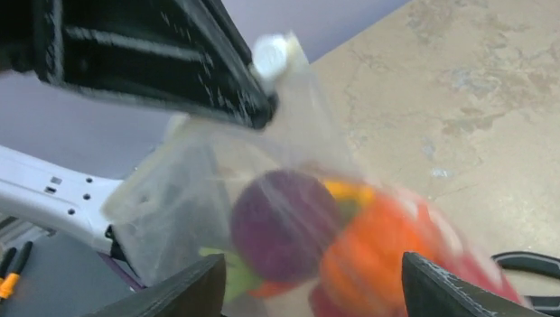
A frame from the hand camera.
1. In terms of distance to the camera, which is greater: the surface at (346, 136) or the surface at (284, 66)?
the surface at (346, 136)
2. How far is the surface at (107, 55) from me, looking through this camera, in cm?
15.9cm
3. How far is the surface at (249, 3) from where the picture was taken, in cm?
60.7cm
4. For this image, determine the depth of the surface at (185, 95). Give it in cm.
16.4cm
5. How far from the camera would you say the surface at (195, 58) is, in cm?
15.5cm
6. Please tell me the depth of the surface at (268, 149) as seen from the camera. Give it in cm.
17.5cm
